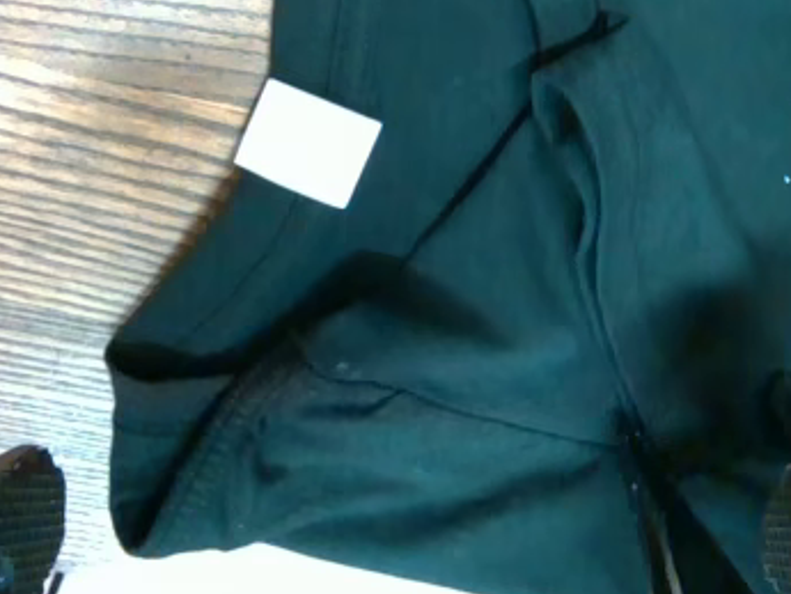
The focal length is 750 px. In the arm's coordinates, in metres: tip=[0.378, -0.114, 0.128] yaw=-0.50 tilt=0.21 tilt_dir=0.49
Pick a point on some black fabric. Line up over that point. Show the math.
Black fabric: pixel (734, 44)
Going straight down, the gripper lands at: (366, 213)
Gap right in the picture ≈ 0.110 m
Gap up in the picture ≈ 0.051 m
Picture right, in the arm's axes = (cos(yaw), sin(yaw)) = (cos(-0.50), sin(-0.50)) = (0.878, -0.479)
Picture up, in the arm's axes = (-sin(yaw), cos(yaw)) = (0.479, 0.878)
Move = gap right * picture right + gap up * picture up = 0.110 * (0.878, -0.479) + 0.051 * (0.479, 0.878) = (0.121, -0.008) m
Goal = tip + move = (0.378, -0.114) + (0.121, -0.008) = (0.499, -0.122) m
Length of the move = sqrt(0.121^2 + (-0.008)^2) = 0.121 m
Lined up already (within 0.02 m)? 0.121 >= 0.02, so no
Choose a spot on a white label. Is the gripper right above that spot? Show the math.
White label: pixel (308, 141)
Going straight down, the gripper lands at: (366, 213)
Gap right in the picture ≈ -0.017 m
Gap up in the picture ≈ 0.023 m
Picture right, in the arm's axes = (cos(yaw), sin(yaw)) = (cos(-0.50), sin(-0.50)) = (0.878, -0.479)
Picture up, in the arm's axes = (-sin(yaw), cos(yaw)) = (0.479, 0.878)
Move = gap right * picture right + gap up * picture up = -0.017 * (0.878, -0.479) + 0.023 * (0.479, 0.878) = (-0.004, 0.028) m
Goal = tip + move = (0.378, -0.114) + (-0.004, 0.028) = (0.374, -0.086) m
Length of the move = sqrt((-0.004)^2 + 0.028^2) = 0.028 m
Lined up (within 0.02 m)? 0.028 >= 0.02, so no
